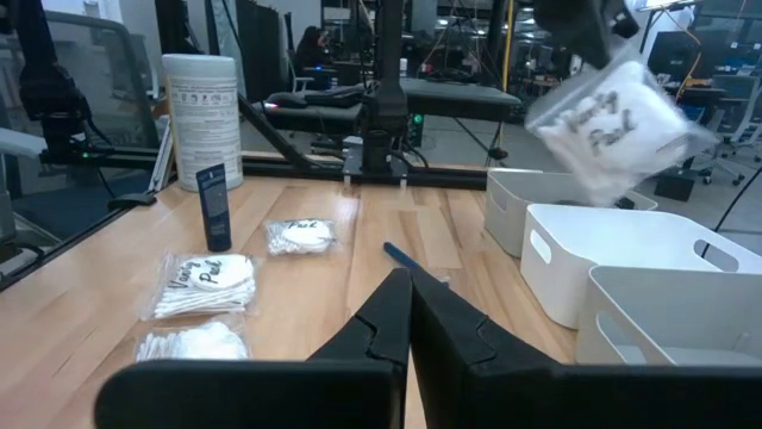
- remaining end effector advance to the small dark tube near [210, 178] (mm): 325
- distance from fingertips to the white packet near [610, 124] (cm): 29
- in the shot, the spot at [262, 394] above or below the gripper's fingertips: below
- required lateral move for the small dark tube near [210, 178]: left
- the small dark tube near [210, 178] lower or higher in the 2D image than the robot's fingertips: higher
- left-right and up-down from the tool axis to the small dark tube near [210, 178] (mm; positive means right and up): (-201, -55)
